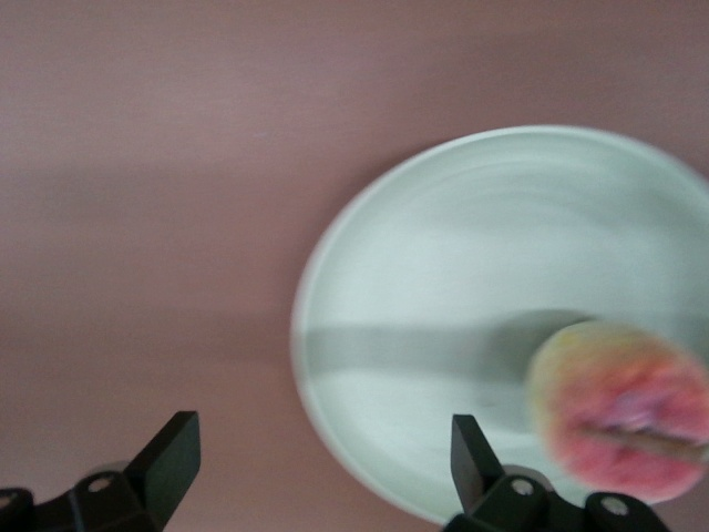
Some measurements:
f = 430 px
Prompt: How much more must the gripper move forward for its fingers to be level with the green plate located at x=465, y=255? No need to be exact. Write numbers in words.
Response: Seven centimetres

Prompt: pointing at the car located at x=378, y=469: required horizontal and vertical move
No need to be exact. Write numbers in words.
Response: Not in view

